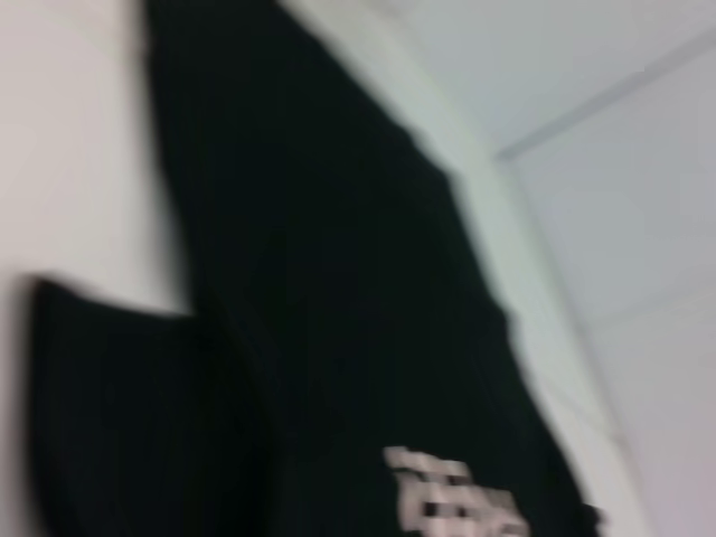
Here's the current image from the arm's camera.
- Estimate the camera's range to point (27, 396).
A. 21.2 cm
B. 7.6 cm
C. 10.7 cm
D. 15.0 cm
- A. 21.2 cm
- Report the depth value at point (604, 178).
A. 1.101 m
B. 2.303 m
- A. 1.101 m
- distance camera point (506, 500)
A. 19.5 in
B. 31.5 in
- A. 19.5 in
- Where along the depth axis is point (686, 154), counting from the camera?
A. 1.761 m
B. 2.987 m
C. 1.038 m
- C. 1.038 m
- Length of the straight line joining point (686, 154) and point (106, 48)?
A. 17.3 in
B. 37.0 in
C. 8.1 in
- B. 37.0 in
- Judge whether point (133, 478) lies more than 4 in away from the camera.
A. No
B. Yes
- B. Yes
